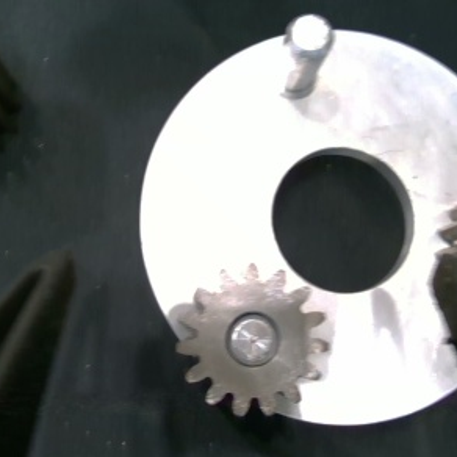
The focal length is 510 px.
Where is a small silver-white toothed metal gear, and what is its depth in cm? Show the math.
Position in the image: (251, 343)
Edges: (220, 402), (284, 287)
Size in the image = √((284 - 220)² + (402 - 287)²) = 132 px
Physical size ≈ 3.9 cm
Depth = focal length · physical size / size in the image = 510 · 3.9 / 132 = 15.1 cm
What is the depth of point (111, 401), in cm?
16.6
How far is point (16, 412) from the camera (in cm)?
8.9
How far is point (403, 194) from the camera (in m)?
0.18
